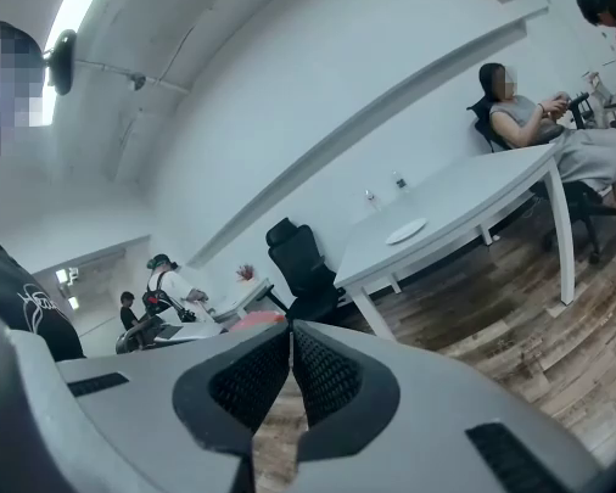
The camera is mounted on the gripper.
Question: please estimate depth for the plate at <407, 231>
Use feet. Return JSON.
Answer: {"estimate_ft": 2.2}

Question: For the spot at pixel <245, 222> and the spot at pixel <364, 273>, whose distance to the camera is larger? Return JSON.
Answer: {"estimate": "spot at pixel <245, 222>"}

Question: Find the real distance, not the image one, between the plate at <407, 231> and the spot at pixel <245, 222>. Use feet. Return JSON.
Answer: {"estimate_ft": 5.4}

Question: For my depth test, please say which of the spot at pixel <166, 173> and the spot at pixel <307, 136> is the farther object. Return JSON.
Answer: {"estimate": "spot at pixel <166, 173>"}

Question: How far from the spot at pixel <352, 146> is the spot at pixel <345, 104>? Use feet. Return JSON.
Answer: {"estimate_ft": 1.1}

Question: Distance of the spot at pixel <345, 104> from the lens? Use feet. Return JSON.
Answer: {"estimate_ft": 3.8}

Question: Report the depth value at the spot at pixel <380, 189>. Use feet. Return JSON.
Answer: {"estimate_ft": 4.7}

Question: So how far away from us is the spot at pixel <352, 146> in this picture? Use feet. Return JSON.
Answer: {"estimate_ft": 4.5}

